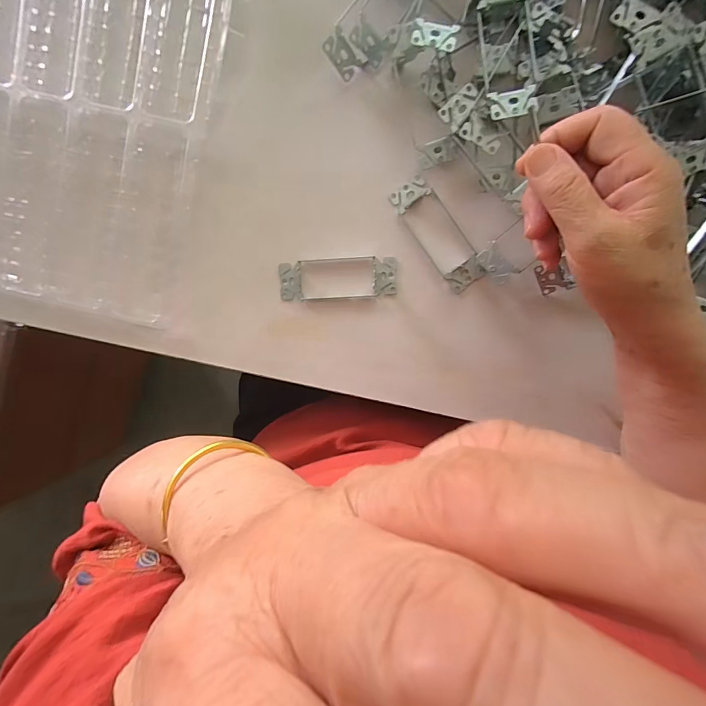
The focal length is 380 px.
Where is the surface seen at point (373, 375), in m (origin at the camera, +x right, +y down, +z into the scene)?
(0.019, 0.021, 0.352)

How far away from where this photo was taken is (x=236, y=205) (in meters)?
0.339

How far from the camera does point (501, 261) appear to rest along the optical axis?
0.322 meters

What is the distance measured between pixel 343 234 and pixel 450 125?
0.397 feet

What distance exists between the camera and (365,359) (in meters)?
0.351

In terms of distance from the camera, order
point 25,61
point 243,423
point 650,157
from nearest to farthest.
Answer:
point 650,157, point 25,61, point 243,423

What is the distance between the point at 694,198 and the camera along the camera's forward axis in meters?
0.291

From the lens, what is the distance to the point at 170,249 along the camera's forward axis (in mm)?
347

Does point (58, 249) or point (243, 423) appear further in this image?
point (243, 423)

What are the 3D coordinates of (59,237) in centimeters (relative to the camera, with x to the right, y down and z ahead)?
(-27.9, -10.9, 35.6)

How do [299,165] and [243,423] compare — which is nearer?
[299,165]

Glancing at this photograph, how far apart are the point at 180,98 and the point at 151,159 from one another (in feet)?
0.194

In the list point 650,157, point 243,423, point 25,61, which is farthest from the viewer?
point 243,423

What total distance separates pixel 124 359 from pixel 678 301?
3.495 feet

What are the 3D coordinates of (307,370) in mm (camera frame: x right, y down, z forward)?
(-43, 16, 357)

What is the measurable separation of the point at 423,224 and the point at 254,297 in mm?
168

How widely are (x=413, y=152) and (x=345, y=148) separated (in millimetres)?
60

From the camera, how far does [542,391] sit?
0.346 m

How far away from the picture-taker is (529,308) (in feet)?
1.089

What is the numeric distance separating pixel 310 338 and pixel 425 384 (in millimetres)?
117

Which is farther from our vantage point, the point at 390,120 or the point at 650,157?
the point at 390,120

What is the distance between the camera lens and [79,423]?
2.976 ft

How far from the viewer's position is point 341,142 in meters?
0.335
